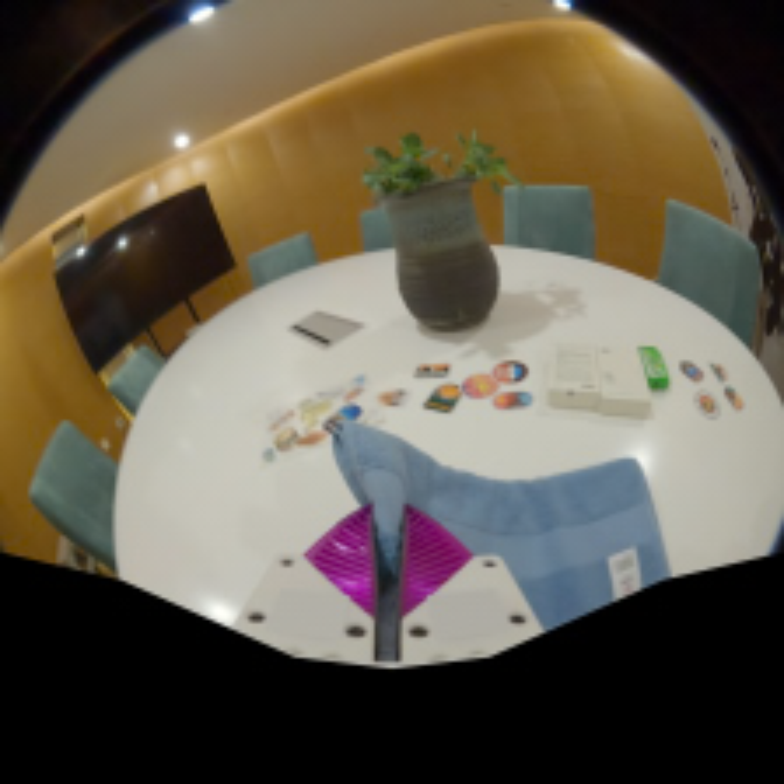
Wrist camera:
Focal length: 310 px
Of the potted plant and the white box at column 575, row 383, the white box is less tall.
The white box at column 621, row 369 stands 0.028 m high.
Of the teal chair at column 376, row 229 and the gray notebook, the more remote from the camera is the teal chair.
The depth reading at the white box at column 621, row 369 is 0.336 m.
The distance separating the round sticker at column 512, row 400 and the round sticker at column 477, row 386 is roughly 0.062 m.
